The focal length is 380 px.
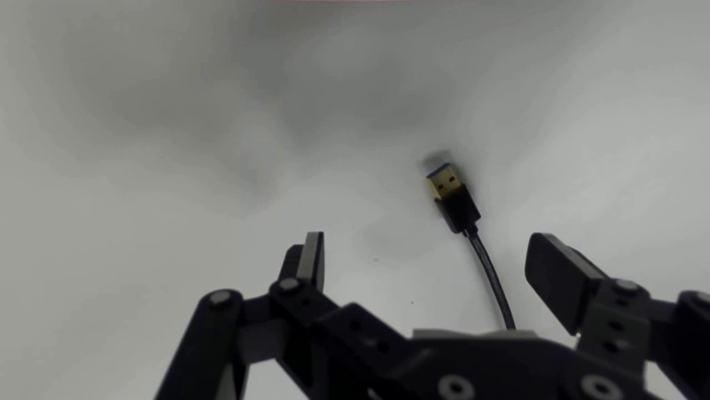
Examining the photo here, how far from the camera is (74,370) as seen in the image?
223mm

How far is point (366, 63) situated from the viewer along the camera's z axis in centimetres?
15.0

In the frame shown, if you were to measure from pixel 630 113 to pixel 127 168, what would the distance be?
8.61 inches

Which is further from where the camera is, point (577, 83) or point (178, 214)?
point (178, 214)

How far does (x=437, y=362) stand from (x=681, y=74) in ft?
0.537

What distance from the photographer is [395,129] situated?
16.3cm

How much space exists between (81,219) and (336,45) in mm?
143

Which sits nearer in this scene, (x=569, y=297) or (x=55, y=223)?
(x=569, y=297)

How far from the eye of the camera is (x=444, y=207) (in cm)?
17.1

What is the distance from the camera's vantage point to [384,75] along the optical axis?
0.153 meters

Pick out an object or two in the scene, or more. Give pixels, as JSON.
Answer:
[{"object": "black adapter cable", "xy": [491, 272]}]

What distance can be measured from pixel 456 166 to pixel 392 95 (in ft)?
0.144

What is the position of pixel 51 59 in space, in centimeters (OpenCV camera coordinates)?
(-11.5, -5.4, 14.7)

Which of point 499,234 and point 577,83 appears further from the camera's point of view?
point 499,234

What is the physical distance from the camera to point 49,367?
8.70 inches

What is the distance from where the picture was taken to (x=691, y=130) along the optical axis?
6.50 inches

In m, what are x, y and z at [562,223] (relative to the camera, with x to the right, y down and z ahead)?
(0.104, 0.012, 0.185)

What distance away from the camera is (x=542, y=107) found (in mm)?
159
